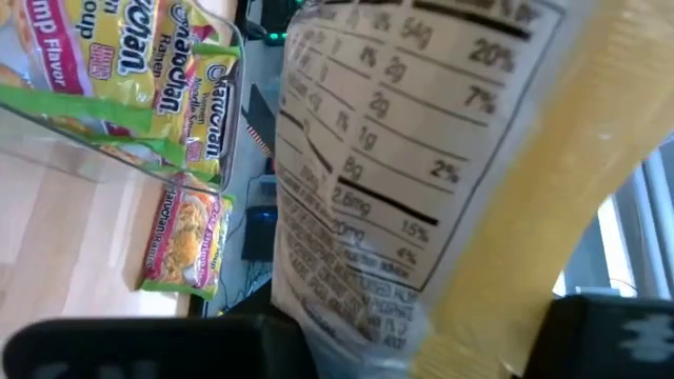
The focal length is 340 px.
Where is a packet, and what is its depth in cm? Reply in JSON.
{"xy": [185, 243], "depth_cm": 38.6}
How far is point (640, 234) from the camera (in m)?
2.600
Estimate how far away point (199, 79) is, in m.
0.309
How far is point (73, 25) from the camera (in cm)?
17.6
